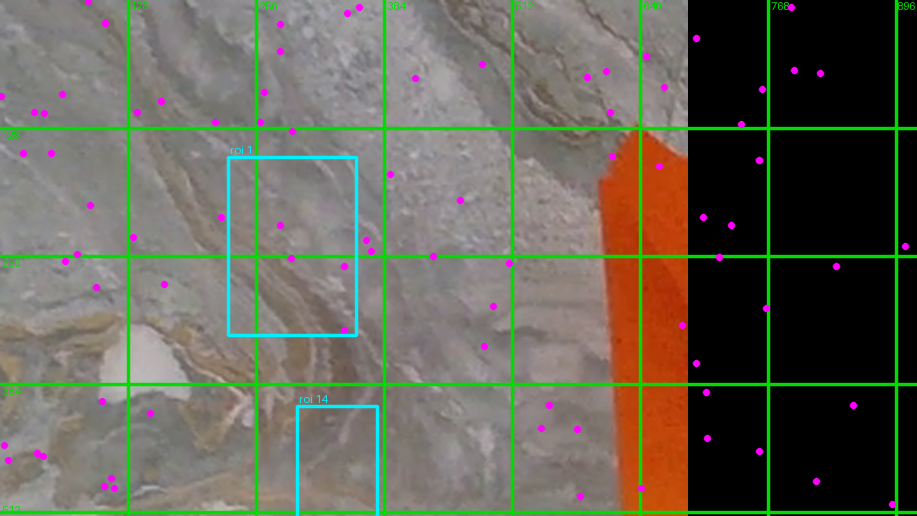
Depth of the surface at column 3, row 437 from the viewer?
8 in

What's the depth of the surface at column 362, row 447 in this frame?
10 in

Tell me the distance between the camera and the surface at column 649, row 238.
9 in

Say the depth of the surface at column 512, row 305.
12 in

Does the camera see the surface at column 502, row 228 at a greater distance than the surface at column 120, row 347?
yes

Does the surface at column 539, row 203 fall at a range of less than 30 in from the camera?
yes

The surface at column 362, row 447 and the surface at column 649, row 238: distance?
4 in

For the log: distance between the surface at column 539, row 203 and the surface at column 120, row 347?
6 in

